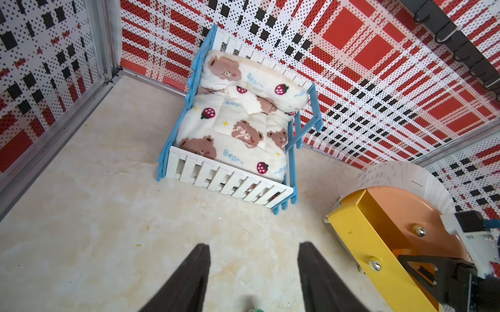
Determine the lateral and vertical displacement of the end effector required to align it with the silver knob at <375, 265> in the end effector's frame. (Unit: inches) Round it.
10 inches right, 10 inches down.
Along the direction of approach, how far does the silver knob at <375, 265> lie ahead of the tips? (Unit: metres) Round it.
About 0.15 metres.
